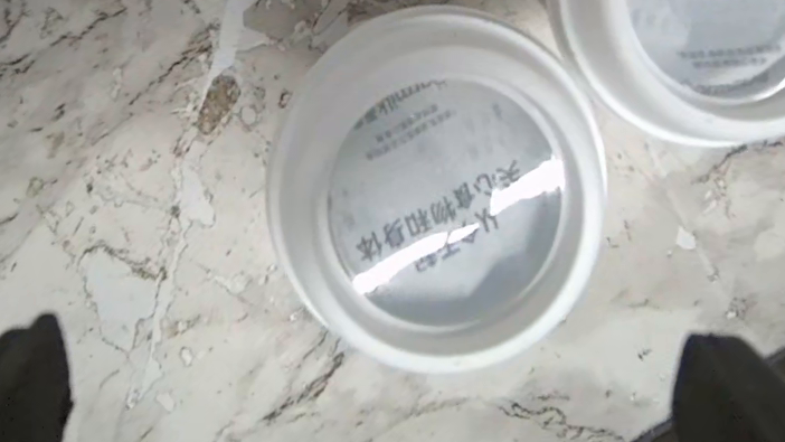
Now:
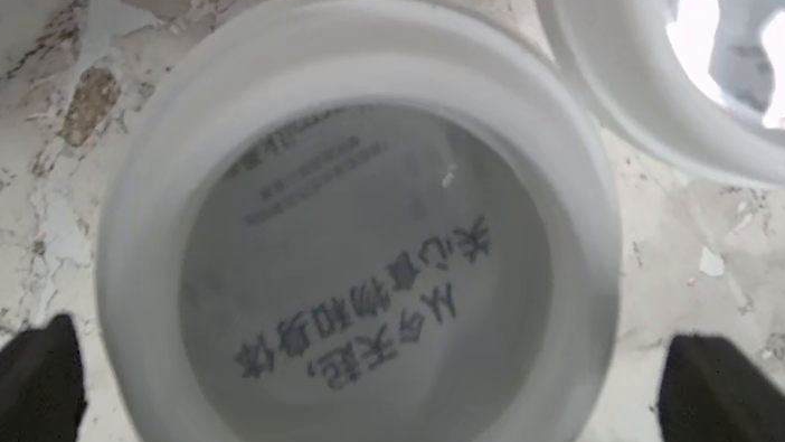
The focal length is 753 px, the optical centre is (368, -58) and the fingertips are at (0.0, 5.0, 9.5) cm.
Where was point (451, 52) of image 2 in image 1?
[498, 48]
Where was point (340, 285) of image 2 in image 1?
[423, 201]
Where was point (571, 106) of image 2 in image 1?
[574, 84]
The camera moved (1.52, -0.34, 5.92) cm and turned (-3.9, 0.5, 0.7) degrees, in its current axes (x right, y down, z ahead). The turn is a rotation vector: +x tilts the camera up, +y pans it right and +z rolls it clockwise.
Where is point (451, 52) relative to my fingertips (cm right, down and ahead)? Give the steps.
In image 1: (498, 48)
Lens distortion: small
Corrected for the turn = (498, 48) rotated by (3.9, -0.5, -0.7) degrees = (491, -6)
Parallax in y = -6 - 52 = -58 px
Pixels from centre = -6 - (-58) = 52 px
Depth = (focal length * move down - pixels from centre * move ahead) / parallax = (753 * (-0.34) - 52 * 5.92) / (-58) = (-256.02 - 307.84) / (-58) = -563.86 / (-58) = 9.7 cm
Right of the camera = (x - centre x) * depth / focal length = (451 - 368) * 9.7 / 753 = 1.1 cm
Down from the camera = (y - centre y) * depth / focal length = (52 - (-58)) * 9.7 / 753 = 1.4 cm
Offset = (right, down, depth) - fingertips = (1.1, 1.4, 9.7) - (0.0, 5.0, 9.5) = (1.1, -3.6, 0.2) cm
Between the fingers? no
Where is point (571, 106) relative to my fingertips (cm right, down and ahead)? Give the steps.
In image 1: (574, 84)
Lens distortion: small
Corrected for the turn = (574, 84) rotated by (3.9, -0.5, -0.7) degrees = (566, 29)
Parallax in y = 29 - 106 = -77 px
Pixels from centre = 29 - (-58) = 87 px
Depth = (focal length * move down - pixels from centre * move ahead) / parallax = (753 * (-0.34) - 87 * 5.92) / (-77) = (-256.02 - 515.04) / (-77) = -771.06 / (-77) = 10.0 cm
Right of the camera: about 2.7 cm
Down from the camera: about 2.0 cm
Offset = (right, down, depth) - fingertips = (2.7, 2.0, 10.0) - (0.0, 5.0, 9.5) = (2.7, -3.0, 0.5) cm
Between the fingers? no
